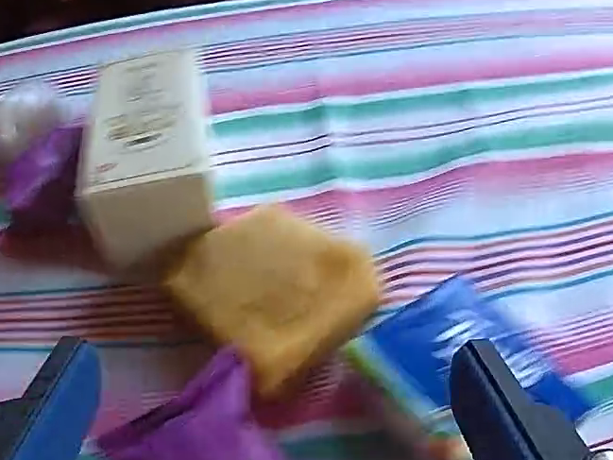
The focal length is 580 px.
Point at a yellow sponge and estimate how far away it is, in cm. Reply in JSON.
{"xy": [269, 285], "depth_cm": 19.8}
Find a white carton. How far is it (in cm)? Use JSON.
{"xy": [144, 165], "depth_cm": 22.3}
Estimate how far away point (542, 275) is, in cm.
22.1
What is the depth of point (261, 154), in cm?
29.2
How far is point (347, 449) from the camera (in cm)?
18.1
